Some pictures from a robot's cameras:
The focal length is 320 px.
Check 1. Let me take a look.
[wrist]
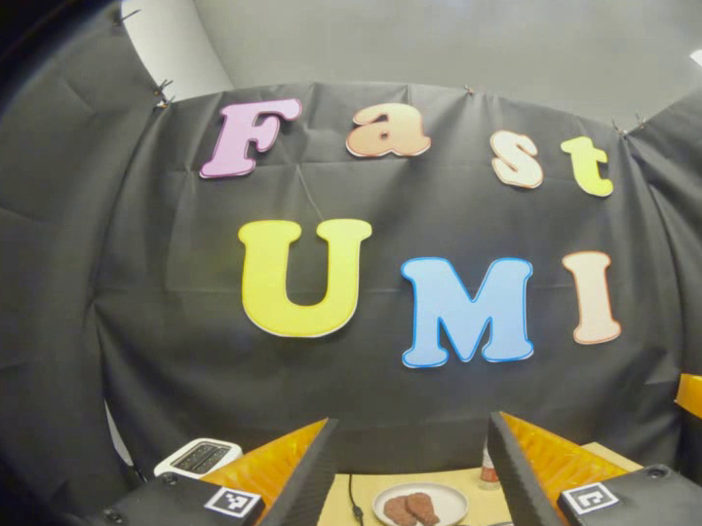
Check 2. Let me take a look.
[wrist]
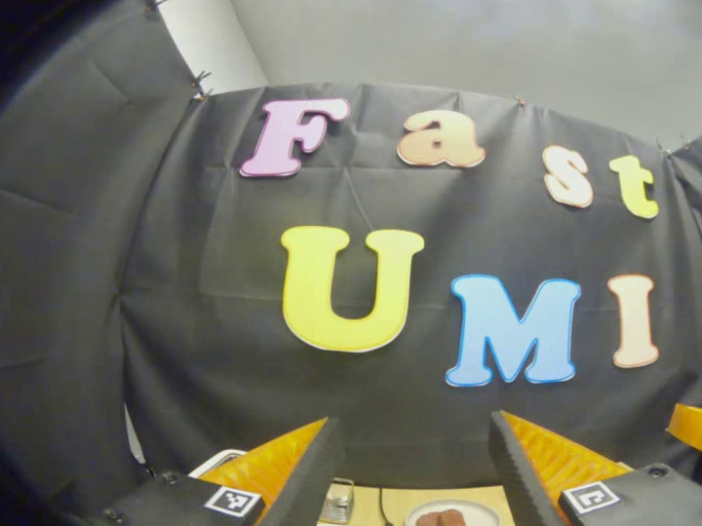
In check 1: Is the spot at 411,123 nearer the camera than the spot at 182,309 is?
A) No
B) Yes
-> A)
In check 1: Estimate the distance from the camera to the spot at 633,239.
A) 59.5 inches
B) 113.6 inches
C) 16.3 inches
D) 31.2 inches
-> D)
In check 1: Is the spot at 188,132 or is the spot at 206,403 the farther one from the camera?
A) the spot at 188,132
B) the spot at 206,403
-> A)
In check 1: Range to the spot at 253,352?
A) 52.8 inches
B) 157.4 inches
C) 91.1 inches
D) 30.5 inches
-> D)
